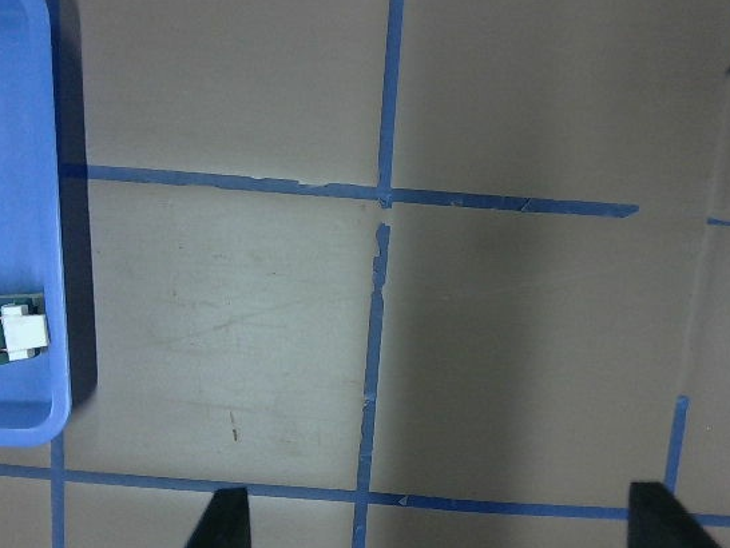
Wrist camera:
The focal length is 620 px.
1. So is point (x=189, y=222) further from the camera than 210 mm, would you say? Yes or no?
yes
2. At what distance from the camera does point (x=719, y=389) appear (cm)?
46.5 cm
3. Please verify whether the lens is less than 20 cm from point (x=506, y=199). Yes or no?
no
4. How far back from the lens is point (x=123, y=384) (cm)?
47.9 cm
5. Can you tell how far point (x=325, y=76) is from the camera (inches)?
17.2 in
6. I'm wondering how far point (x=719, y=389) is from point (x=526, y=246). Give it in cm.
18.9 cm
